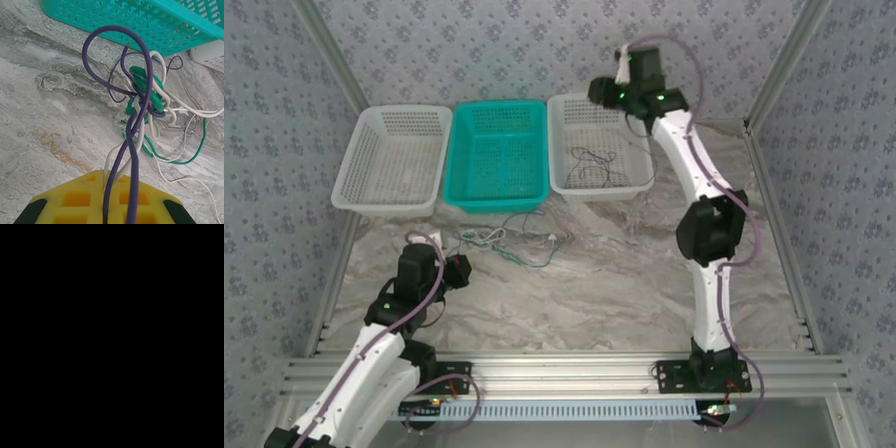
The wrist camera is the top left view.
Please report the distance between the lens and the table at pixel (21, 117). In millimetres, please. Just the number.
171
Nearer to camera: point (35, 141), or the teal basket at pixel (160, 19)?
point (35, 141)
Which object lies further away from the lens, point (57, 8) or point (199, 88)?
point (199, 88)
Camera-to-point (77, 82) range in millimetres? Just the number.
214
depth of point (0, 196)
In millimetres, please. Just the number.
145
